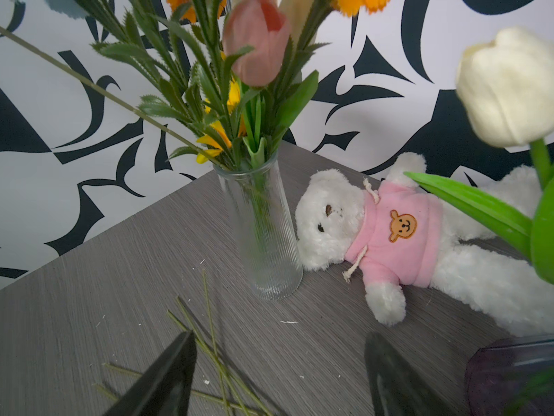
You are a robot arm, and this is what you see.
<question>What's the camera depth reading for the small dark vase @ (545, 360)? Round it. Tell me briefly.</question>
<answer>6 inches, roughly.</answer>
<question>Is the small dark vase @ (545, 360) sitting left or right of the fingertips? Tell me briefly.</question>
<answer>Right for the small dark vase @ (545, 360).</answer>
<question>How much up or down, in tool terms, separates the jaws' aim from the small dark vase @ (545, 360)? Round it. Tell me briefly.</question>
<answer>Offset is 3 inches down.</answer>
